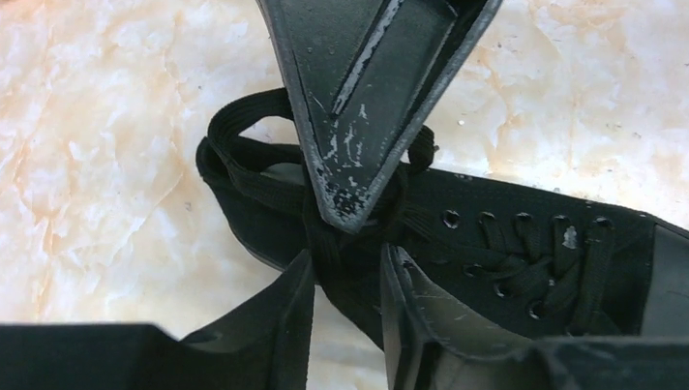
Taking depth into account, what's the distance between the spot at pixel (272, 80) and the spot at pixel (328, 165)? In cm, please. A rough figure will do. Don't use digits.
eighteen centimetres

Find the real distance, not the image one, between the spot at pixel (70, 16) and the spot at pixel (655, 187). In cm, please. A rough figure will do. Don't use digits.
forty-three centimetres

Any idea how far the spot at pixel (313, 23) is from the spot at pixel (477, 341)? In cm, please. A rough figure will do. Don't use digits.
nine centimetres

